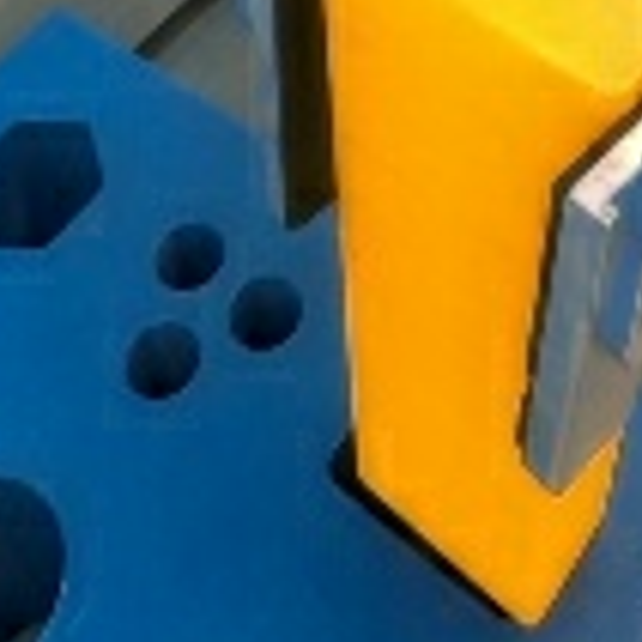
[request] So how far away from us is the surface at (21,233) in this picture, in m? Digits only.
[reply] 0.300
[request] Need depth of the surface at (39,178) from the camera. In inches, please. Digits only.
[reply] 11.7
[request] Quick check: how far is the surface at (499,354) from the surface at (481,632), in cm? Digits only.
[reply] 5.5
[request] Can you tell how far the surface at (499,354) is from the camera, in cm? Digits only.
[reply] 15.1
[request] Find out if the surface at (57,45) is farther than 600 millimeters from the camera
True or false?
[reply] False
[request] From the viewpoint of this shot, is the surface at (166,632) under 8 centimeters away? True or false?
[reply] False
